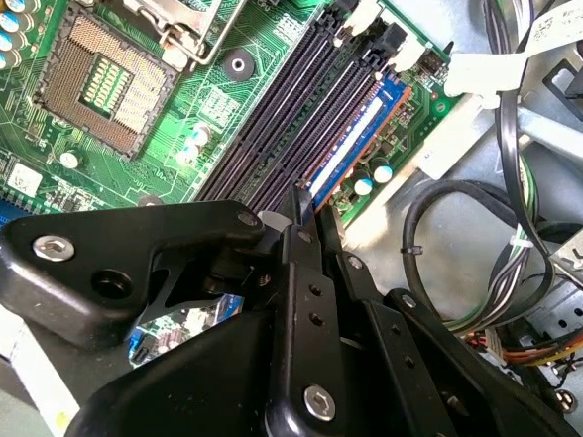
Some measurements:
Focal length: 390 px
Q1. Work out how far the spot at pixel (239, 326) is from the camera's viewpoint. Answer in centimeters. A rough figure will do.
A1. ~8cm

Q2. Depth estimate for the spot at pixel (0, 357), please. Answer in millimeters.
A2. ~70mm

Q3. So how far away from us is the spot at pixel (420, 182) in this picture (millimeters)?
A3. ~186mm

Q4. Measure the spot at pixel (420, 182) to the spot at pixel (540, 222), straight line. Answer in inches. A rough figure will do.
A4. ~2in

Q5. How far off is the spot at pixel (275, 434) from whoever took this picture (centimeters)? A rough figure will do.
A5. ~6cm

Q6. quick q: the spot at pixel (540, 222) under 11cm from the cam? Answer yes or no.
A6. No

